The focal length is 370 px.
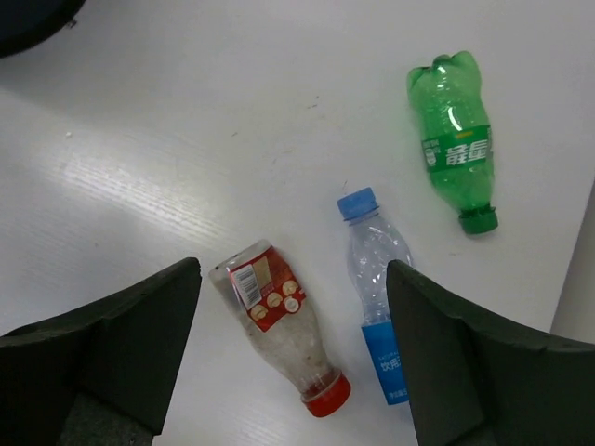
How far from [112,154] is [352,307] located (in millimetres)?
263

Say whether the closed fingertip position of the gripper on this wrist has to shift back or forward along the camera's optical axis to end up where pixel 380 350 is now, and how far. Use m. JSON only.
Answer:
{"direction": "forward", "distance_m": 0.142}

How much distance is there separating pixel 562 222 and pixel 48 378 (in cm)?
42.3

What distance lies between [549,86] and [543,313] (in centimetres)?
23.5

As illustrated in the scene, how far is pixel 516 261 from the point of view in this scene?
1.148 feet

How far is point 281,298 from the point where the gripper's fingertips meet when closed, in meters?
0.16

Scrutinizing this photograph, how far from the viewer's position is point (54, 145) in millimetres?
334

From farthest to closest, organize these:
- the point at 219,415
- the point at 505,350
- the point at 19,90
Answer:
1. the point at 19,90
2. the point at 219,415
3. the point at 505,350

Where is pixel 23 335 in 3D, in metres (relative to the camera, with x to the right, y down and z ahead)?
(-0.056, 0.023, 0.072)

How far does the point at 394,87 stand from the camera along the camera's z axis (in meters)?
0.37

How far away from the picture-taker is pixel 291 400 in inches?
12.45

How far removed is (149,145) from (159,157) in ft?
0.05

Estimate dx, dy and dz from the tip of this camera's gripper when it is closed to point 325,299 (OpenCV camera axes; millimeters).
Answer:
(24, 53, 182)

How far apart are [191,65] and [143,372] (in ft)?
1.07

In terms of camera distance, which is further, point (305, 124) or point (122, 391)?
point (305, 124)

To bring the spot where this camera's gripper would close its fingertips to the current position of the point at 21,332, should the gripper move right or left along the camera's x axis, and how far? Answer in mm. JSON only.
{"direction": "left", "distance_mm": 55}

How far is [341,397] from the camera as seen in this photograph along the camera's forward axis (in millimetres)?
287

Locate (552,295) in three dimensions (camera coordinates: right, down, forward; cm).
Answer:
(23.8, 7.2, 34.8)

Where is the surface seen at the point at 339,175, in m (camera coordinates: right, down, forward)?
(0.032, -0.043, 0.350)

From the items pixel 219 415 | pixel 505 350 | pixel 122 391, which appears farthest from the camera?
pixel 219 415

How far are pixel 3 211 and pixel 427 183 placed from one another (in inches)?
15.38

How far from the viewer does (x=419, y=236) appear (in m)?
0.35

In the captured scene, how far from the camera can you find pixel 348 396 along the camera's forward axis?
0.29 m

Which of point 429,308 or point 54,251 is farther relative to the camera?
point 54,251

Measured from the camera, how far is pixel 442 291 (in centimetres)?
10.7

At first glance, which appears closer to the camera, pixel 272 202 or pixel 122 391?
pixel 122 391

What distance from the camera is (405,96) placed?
0.37 metres
